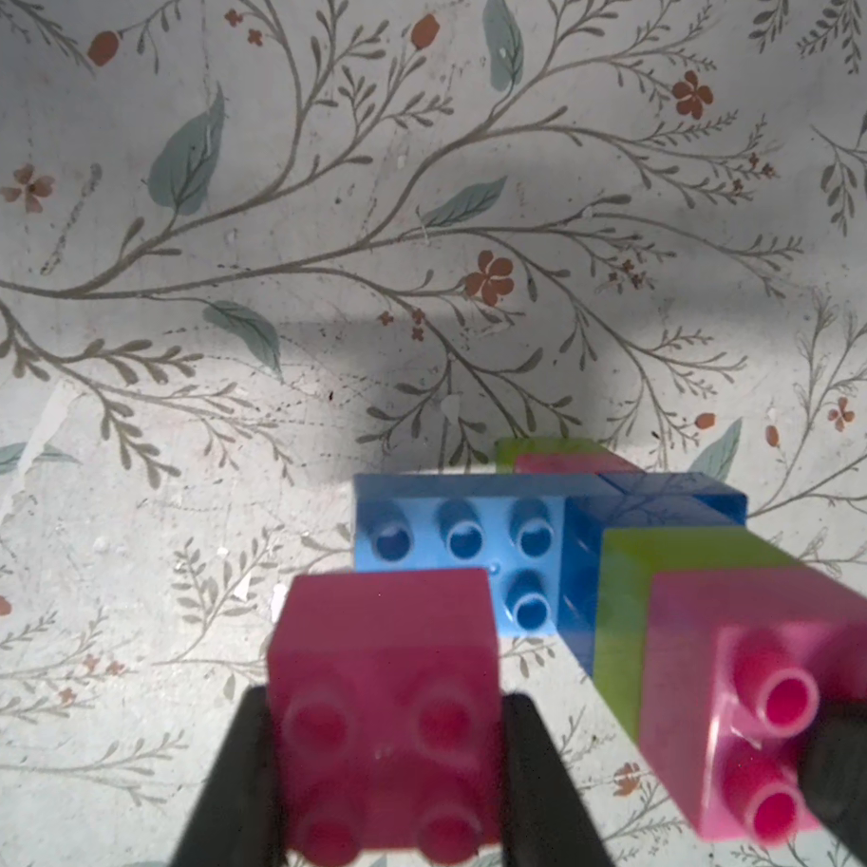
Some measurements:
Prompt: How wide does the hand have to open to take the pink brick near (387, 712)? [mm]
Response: 29 mm

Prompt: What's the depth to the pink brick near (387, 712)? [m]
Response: 0.083 m

